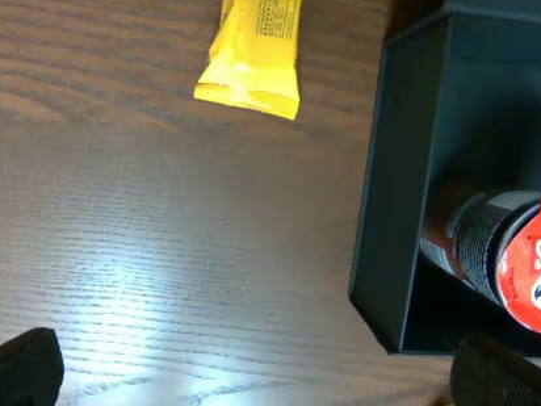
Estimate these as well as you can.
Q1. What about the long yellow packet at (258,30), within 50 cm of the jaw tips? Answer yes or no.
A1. Yes.

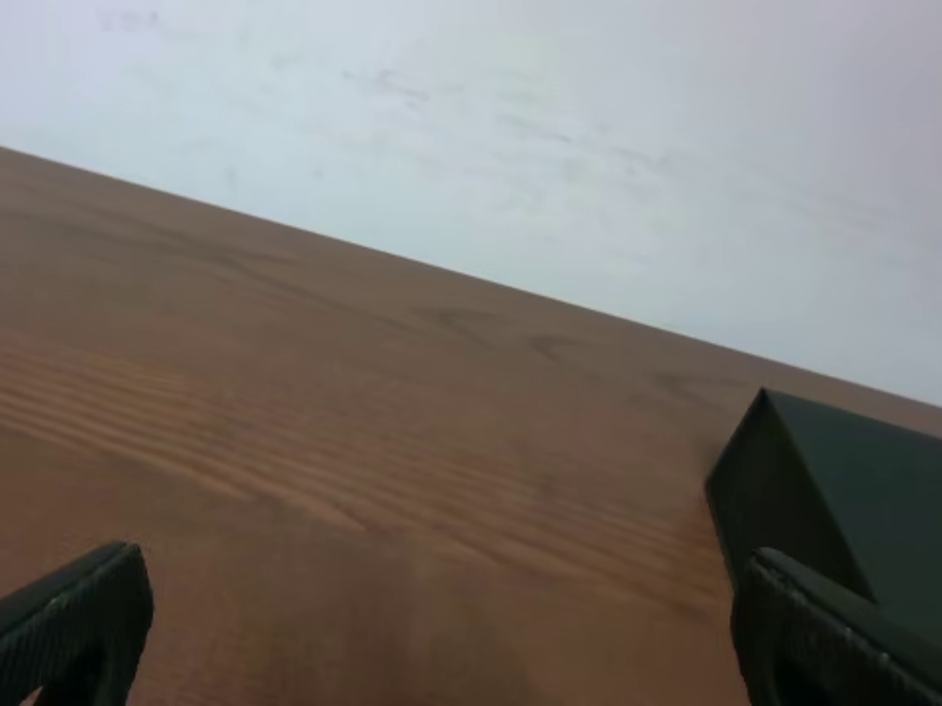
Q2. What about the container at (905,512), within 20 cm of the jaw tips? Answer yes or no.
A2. No.

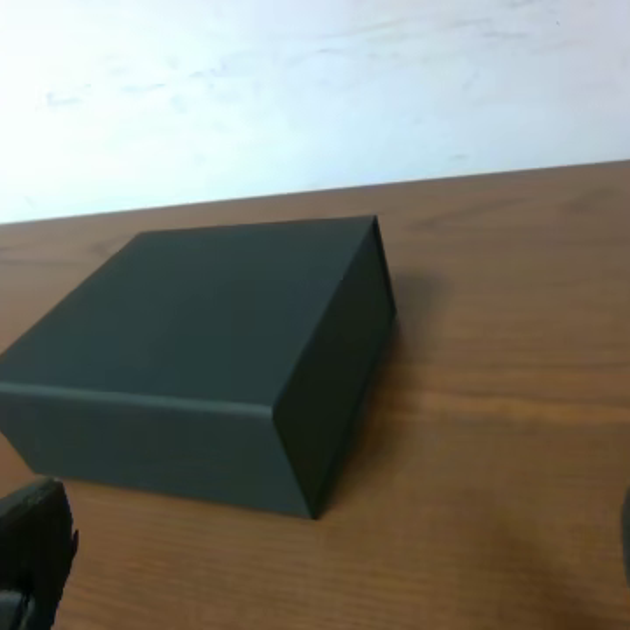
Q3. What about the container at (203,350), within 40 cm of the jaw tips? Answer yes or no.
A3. Yes.

